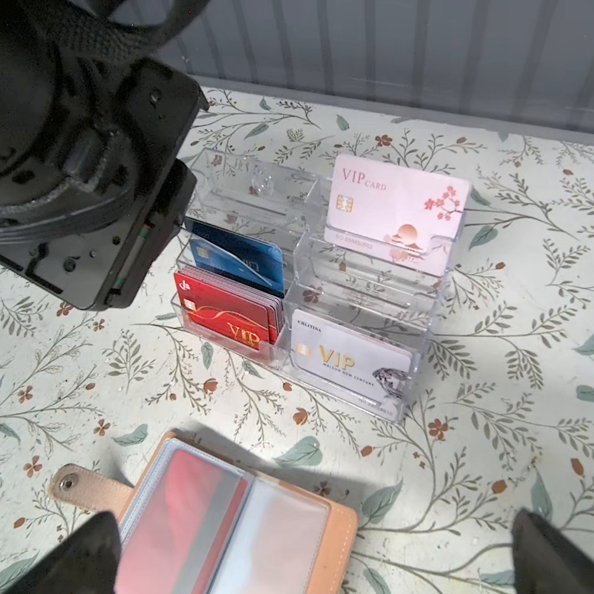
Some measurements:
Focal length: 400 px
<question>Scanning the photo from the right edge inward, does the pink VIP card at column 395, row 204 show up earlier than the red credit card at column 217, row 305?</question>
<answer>Yes.</answer>
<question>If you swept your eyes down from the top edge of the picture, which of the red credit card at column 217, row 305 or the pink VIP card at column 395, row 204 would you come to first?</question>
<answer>The pink VIP card.</answer>
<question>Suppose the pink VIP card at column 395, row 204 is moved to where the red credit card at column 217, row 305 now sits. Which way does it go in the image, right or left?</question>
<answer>Left.</answer>
